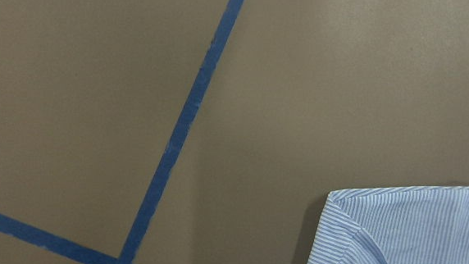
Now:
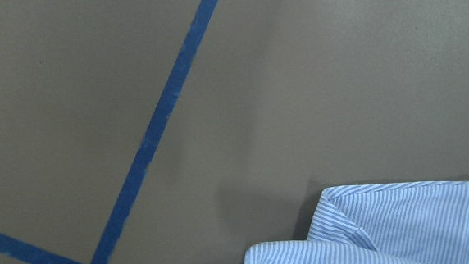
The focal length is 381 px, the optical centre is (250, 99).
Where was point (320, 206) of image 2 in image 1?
[326, 207]
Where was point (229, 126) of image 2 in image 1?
[245, 134]
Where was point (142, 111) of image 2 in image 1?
[167, 119]
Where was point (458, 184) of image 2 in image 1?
[448, 189]
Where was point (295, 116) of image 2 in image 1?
[303, 126]
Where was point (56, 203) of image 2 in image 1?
[89, 202]
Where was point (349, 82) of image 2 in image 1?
[351, 96]
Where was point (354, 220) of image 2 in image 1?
[356, 220]
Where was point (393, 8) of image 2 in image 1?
[391, 31]
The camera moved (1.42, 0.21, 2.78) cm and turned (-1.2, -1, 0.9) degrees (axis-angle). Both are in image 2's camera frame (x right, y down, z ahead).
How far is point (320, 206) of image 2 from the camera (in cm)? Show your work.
Match in image 1: (326, 207)
Lens distortion: small
Corrected for the turn = (326, 207) rotated by (1.2, 1, -0.9) degrees = (334, 198)
Disparity in x = 334 - 320 = 14 px
Pixels from centre = 334 - 250 = 84 px
Depth = (focal length × move right - pixels from centre × move ahead) / disparity = (381 × 1.42 - 84 × 2.78) / 14 = (541.02 - 233.52) / 14 = 307.5 / 14 = 22.0 cm
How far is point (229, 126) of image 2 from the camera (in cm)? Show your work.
Match in image 1: (245, 134)
Lens distortion: small
Corrected for the turn = (245, 134) rotated by (1.2, 1, -0.9) degrees = (252, 126)
Disparity in x = 252 - 229 = 23 px
Pixels from centre = 252 - 250 = 2 px
Depth = (focal length × move right - pixels from centre × move ahead) / disparity = (381 × 1.42 - 2 × 2.78) / 23 = (541.02 - 5.56) / 23 = 535.46 / 23 = 23.3 cm
